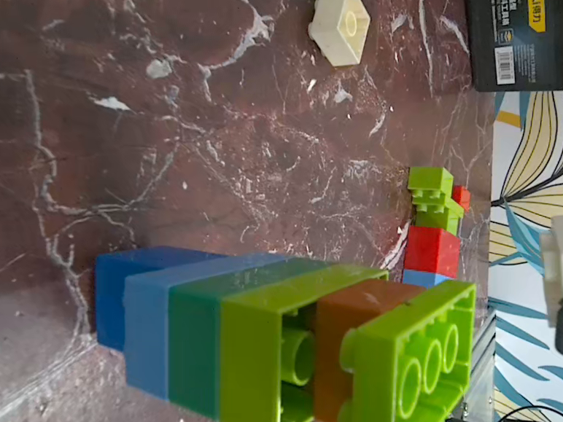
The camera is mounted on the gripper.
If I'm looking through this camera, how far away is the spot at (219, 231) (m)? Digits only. 0.243
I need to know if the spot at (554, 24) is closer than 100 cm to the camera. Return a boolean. true
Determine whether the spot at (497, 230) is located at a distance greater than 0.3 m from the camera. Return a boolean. true
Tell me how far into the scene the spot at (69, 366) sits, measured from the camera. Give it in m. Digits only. 0.183
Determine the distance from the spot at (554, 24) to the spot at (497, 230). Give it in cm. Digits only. 34.3
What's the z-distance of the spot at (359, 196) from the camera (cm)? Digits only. 36.5
